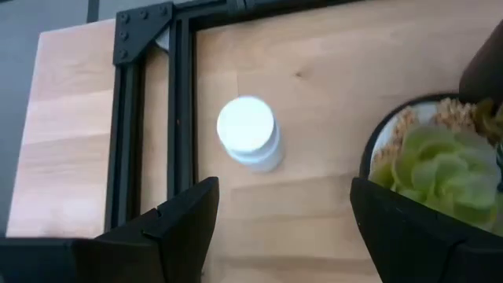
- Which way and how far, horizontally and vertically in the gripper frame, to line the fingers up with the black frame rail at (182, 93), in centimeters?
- The gripper should go 7.2 cm to the left and 2.1 cm up.
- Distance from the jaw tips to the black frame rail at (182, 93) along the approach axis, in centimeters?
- Something like 12.4 cm.
